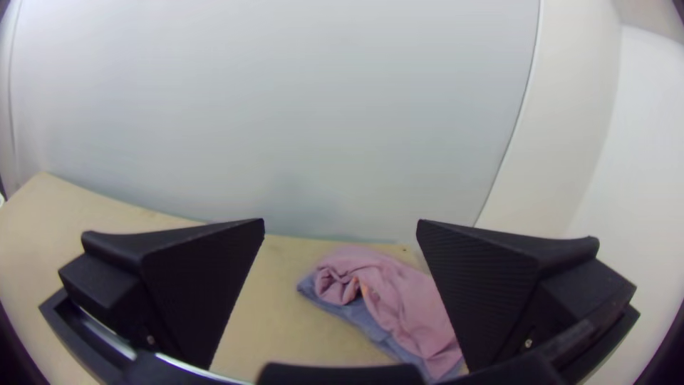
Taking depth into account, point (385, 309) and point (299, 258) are 8.2 inches apart.
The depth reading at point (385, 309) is 11.6 inches.
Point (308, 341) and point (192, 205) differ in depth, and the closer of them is point (308, 341).
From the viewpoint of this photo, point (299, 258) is 17.5 inches away.
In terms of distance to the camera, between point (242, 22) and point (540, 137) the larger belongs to point (540, 137).
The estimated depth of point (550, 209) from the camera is 18.1 inches.
